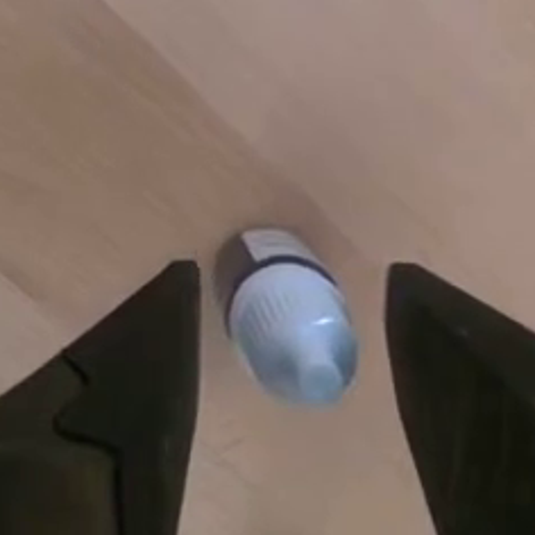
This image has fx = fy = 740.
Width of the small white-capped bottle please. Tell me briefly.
About 2.1 centimeters.
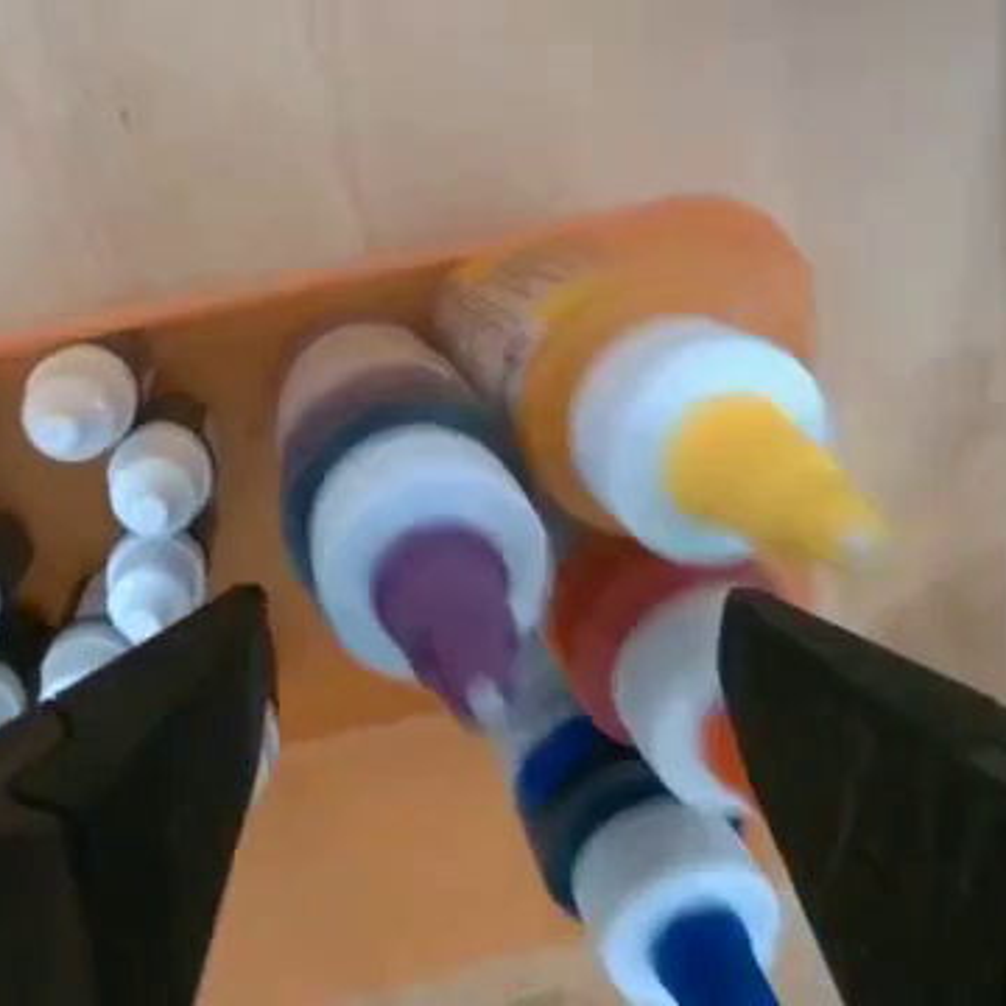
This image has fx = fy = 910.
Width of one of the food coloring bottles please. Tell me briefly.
About 1.8 centimeters.
